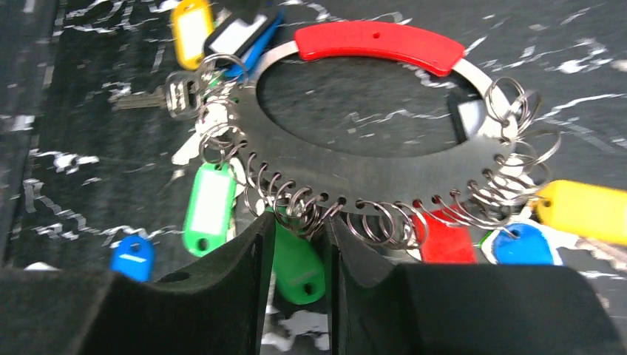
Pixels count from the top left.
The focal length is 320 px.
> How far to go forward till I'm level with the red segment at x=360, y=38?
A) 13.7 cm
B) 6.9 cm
B
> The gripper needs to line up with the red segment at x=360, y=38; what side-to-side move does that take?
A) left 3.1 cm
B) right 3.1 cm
B
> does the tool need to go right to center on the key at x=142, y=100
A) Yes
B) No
B
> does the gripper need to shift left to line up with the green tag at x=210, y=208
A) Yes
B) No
A
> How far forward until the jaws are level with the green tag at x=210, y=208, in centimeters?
0.9 cm
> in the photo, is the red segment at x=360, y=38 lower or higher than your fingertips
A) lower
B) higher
B
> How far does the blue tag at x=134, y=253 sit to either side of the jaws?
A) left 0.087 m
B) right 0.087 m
A
